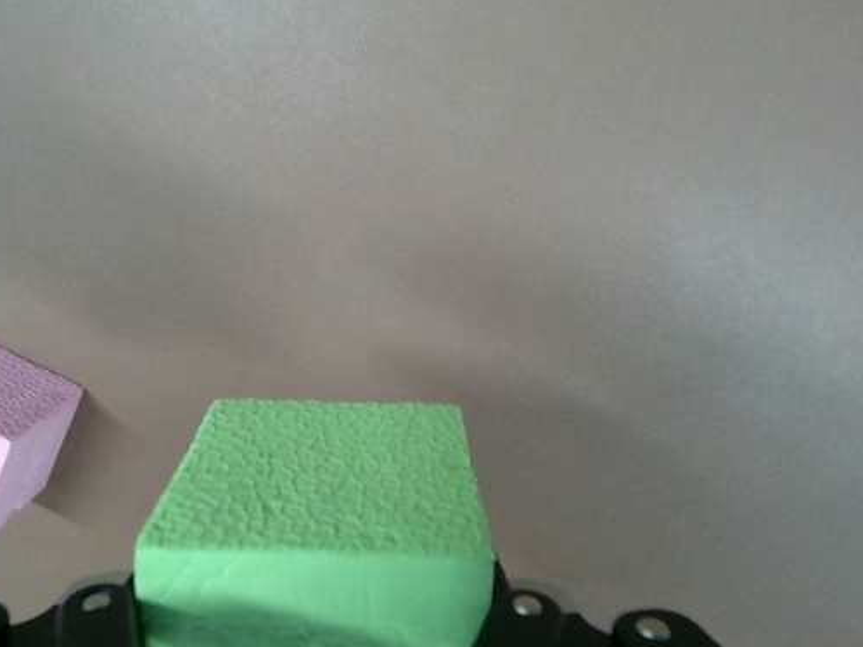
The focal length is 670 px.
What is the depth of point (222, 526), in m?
0.121
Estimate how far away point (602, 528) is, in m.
0.321
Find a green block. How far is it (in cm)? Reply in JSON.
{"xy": [315, 552], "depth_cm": 11.4}
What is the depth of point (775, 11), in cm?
26.1
